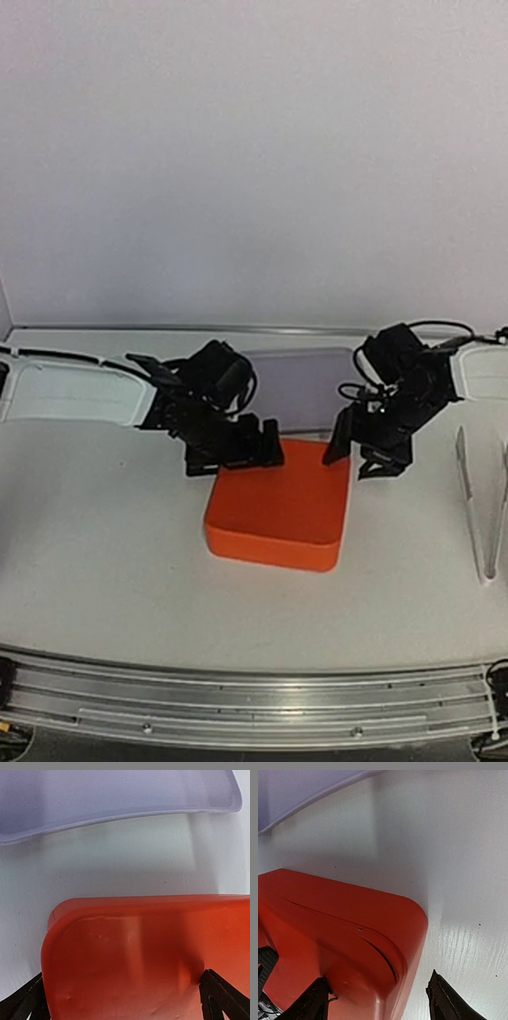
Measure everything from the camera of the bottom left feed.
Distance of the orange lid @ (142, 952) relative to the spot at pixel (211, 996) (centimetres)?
5.0
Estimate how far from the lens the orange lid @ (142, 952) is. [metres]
0.075
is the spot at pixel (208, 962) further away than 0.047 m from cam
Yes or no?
yes
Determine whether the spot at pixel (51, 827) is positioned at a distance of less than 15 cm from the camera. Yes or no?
yes
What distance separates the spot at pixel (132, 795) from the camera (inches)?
5.2
